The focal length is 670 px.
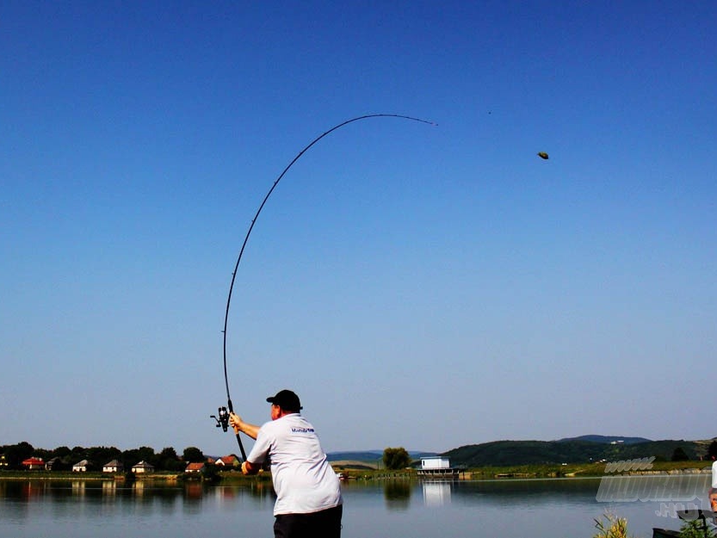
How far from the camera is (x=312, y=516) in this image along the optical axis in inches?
179

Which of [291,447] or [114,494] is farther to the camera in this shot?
[114,494]

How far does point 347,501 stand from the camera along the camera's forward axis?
53.2 metres

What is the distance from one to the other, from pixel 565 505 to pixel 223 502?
84.7ft

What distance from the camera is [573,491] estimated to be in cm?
5980

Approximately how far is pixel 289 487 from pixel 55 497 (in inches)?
2438

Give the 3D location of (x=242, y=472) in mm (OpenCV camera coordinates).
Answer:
(-918, 1607, 5294)

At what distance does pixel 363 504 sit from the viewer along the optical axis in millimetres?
49025

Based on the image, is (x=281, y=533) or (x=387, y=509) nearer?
(x=281, y=533)

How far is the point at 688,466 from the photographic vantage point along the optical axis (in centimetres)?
7019

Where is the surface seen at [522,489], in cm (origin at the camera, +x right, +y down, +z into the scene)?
(1625, 2188, 6685)

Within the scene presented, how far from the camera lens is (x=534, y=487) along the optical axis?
230 ft

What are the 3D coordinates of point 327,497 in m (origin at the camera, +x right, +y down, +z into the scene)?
(-0.21, 1.58, 4.64)

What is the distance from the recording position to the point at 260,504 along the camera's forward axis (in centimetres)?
4926

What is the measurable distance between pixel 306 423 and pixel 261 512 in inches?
1592

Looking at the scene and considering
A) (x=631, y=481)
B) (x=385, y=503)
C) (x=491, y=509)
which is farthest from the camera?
(x=385, y=503)

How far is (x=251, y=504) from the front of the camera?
4950 centimetres

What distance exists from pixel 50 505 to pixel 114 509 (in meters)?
6.19

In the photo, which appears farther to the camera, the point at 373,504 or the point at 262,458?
the point at 373,504

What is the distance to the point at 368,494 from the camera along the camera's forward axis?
65000 millimetres

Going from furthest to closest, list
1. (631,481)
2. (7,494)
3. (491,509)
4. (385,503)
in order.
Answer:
1. (7,494)
2. (385,503)
3. (491,509)
4. (631,481)

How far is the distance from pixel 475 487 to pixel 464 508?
120ft

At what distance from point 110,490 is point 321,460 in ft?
259
